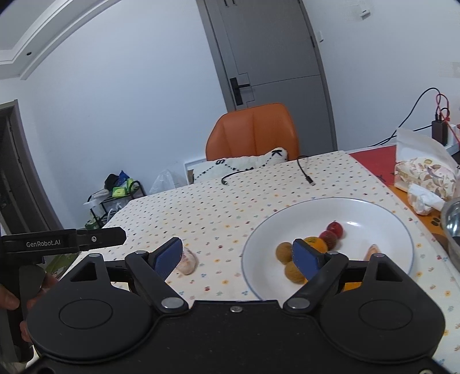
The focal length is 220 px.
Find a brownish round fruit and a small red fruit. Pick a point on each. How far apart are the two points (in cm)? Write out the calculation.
Brownish round fruit: at (283, 252), depth ≈ 24.8 cm
Small red fruit: at (331, 239), depth ≈ 24.2 cm
Gap across the image ≈ 6.2 cm
Depth gap = 24.8 - 24.2 = 0.6 cm
Straight-line distance = sqrt(gap across the image^2 + depth gap^2) = sqrt(6.2^2 + 0.6^2) = 6.2 cm
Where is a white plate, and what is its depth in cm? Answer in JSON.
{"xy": [368, 223], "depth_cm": 25.0}
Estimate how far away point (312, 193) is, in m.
0.408
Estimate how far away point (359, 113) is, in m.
1.170
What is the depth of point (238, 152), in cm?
104.5
